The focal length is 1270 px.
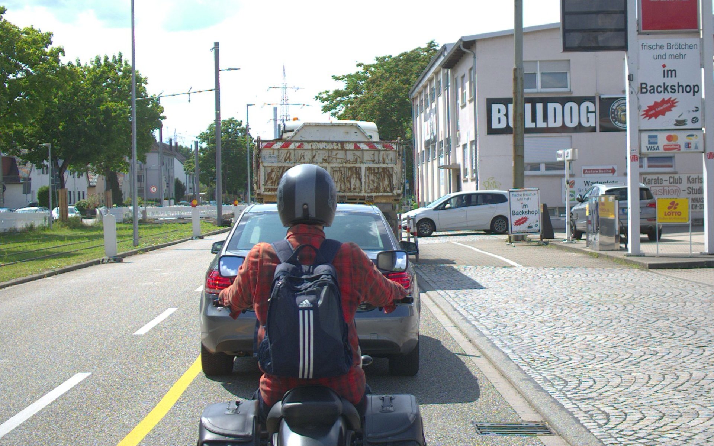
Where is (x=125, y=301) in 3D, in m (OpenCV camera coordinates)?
(-3.34, 1.20, 18.55)

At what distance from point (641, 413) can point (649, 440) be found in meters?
0.94

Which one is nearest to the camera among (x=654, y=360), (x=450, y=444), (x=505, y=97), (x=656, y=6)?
(x=450, y=444)

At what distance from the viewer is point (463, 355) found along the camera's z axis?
12.4 m

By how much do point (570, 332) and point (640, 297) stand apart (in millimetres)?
3909

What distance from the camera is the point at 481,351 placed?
12.8 metres

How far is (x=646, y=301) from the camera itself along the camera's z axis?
17.0 m

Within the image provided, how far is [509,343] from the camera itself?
1312cm

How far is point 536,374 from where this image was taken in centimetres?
1090

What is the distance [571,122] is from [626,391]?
4062cm

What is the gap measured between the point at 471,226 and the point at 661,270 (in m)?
23.5

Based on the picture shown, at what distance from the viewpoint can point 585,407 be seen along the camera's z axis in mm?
9081

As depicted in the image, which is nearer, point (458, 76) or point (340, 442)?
point (340, 442)

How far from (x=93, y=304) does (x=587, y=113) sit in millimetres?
34351

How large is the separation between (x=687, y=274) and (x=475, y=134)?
111ft

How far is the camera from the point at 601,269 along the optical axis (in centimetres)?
2365

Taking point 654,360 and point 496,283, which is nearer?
point 654,360

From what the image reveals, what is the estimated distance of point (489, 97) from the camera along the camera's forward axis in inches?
1952

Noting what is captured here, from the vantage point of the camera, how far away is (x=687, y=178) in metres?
49.6

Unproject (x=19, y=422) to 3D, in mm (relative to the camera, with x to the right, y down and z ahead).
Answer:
(-2274, 1375, 8656)

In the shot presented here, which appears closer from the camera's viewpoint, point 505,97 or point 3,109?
point 505,97

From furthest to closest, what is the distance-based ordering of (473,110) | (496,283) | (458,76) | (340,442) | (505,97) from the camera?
(458,76) > (473,110) > (505,97) > (496,283) > (340,442)

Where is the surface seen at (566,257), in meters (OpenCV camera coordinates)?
(4.54, 0.83, 27.36)
